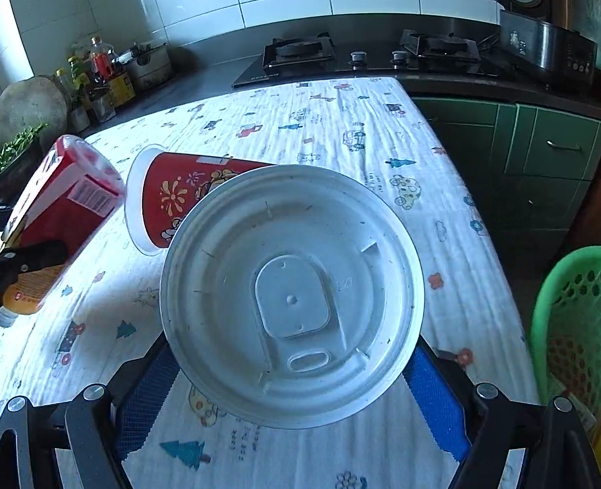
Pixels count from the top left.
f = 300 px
If I drew a straight line from the spot at (x=209, y=327) to the spot at (x=197, y=433), how long would it be? Answer in centimetres. Round it. 9
Compute the depth of the thin lid at (x=294, y=294) in camera coordinates. Answer in centimetres. Round it. 11
